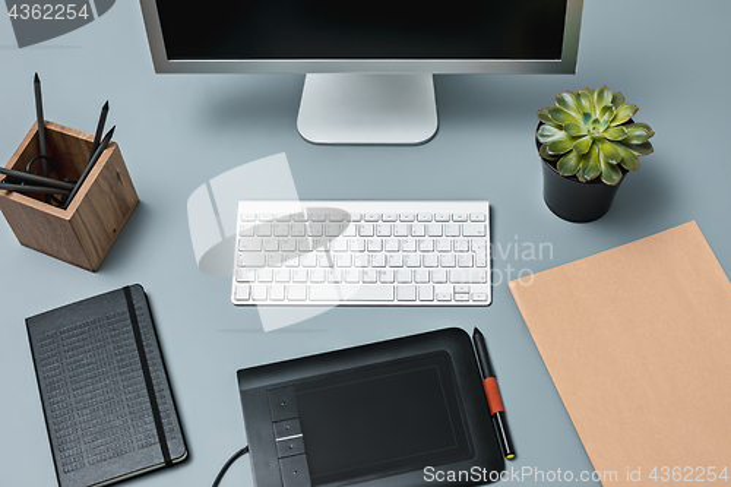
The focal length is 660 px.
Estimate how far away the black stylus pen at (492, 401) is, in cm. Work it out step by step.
Opposite edges: (474, 327), (511, 460)
Actual size across the view ≈ 16.1 cm
Apparent size = √((511 − 474)² + (460 − 327)²) = 138 px
Depth = focal length × actual size ÷ apparent size = 660 × 16.1 ÷ 138 = 77.0 cm
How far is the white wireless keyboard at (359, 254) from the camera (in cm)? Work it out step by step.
Opposite edges: (235, 252), (490, 252)
Actual size across the view ≈ 33.8 cm
Apparent size = 490 − 235 = 255 px
Depth = focal length × actual size ÷ apparent size = 660 × 33.8 ÷ 255 = 87.5 cm
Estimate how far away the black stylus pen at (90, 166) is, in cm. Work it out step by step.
Opposite edges: (115, 125), (61, 208)
Actual size across the view ≈ 12.3 cm
Apparent size = √((115 − 61)² + (208 − 125)²) = 99 px
Depth = focal length × actual size ÷ apparent size = 660 × 12.3 ÷ 99 = 82.0 cm
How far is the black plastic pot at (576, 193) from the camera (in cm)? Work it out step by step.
Opposite edges: (542, 172), (628, 172)
Actual size across the view ≈ 11.2 cm
Apparent size = 628 − 542 = 86 px
Depth = focal length × actual size ÷ apparent size = 660 × 11.2 ÷ 86 = 86.0 cm
